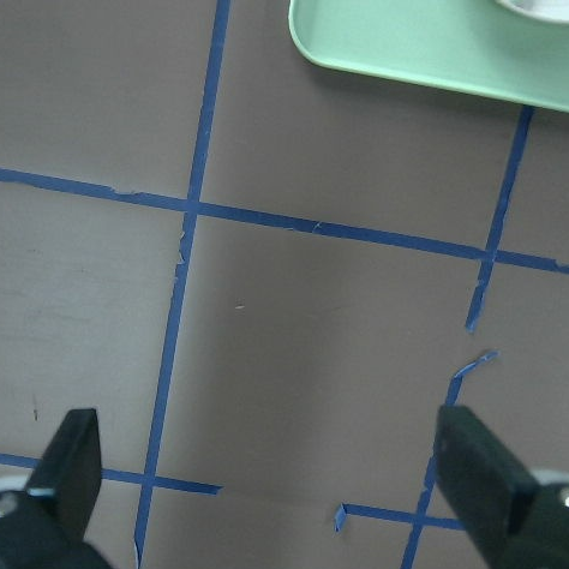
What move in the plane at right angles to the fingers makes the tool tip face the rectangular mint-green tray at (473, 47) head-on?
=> right: 16.2 centimeters, then up: 15.7 centimeters
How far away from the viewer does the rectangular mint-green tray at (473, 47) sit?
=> 40.8 centimeters
